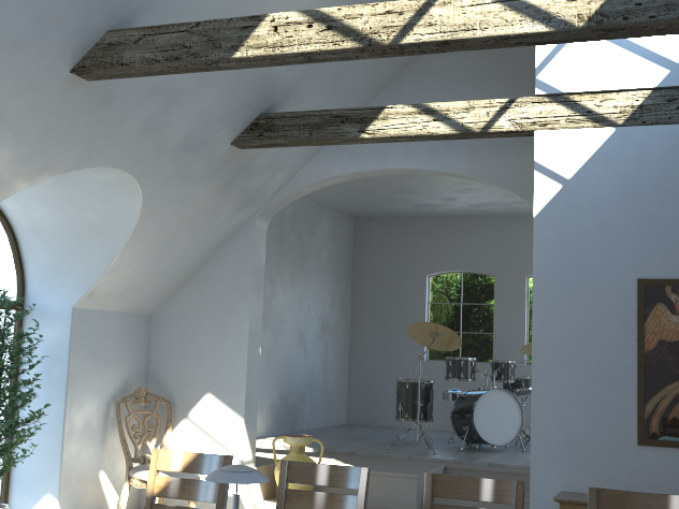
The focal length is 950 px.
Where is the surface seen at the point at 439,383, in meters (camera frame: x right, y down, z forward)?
(1.38, 1.77, 13.11)

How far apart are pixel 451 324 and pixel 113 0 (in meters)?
8.78

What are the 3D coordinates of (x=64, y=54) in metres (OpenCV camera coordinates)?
(-1.56, -1.14, 5.38)

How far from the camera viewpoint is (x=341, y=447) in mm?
10317

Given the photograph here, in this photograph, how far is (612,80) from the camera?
6.30 m

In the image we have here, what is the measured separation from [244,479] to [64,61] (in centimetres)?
293

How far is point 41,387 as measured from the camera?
7846mm

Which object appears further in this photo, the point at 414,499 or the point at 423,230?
the point at 423,230

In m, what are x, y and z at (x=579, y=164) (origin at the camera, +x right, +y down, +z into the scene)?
(1.60, -0.60, 6.33)

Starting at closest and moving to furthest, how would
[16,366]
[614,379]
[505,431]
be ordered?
[614,379]
[16,366]
[505,431]

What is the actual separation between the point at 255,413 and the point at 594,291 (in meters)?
3.63

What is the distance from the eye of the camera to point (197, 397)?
28.3 feet

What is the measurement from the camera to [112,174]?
22.3 ft

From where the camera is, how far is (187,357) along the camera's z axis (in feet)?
28.6

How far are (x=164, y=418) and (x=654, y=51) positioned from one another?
5266 mm

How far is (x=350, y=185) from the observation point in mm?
11040

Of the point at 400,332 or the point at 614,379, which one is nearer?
the point at 614,379

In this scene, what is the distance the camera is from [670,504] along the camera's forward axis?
411cm

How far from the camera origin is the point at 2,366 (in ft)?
23.2

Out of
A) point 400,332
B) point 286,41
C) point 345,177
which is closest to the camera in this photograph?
point 286,41

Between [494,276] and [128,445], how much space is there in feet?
20.1

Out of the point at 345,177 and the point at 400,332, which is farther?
the point at 400,332

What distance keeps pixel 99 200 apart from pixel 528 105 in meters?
3.29
